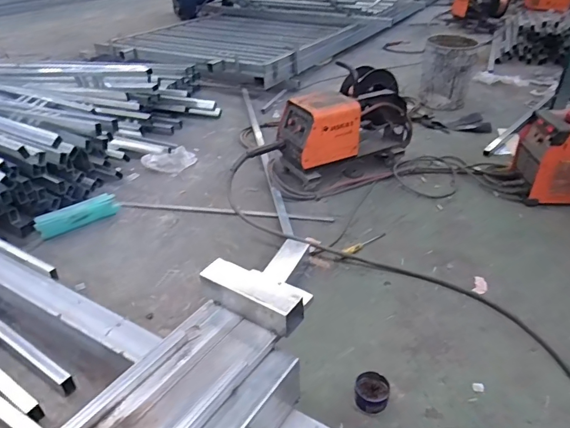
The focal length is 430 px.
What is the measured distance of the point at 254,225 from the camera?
4.774ft

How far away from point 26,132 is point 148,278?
2.297ft

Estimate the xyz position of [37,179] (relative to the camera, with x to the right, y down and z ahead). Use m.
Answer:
(-0.829, -0.114, 1.468)

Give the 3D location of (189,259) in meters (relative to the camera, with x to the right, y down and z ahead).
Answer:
(-0.303, 0.144, 1.388)

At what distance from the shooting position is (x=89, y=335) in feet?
3.150

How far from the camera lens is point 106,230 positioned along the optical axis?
5.065 ft

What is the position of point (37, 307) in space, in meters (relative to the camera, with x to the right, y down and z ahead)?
(-0.583, 0.219, 1.034)

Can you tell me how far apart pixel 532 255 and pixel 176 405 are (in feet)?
3.881

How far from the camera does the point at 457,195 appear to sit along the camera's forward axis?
161.5 cm

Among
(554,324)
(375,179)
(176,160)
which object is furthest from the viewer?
(176,160)

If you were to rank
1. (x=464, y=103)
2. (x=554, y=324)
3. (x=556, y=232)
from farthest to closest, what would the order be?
(x=464, y=103) > (x=556, y=232) > (x=554, y=324)

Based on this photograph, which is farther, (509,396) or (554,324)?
(554,324)

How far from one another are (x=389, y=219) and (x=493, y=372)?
613 millimetres

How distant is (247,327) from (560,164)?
131.6cm

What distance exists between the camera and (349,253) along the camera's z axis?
1393 mm

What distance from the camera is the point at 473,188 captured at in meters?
1.656

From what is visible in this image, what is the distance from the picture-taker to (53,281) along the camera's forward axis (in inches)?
43.23

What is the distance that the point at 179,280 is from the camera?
1.315 meters

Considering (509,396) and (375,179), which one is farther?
(375,179)

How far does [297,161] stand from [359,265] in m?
0.483

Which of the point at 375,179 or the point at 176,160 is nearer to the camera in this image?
the point at 375,179

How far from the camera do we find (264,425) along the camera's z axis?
77.4 cm

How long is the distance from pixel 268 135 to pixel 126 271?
101.5cm
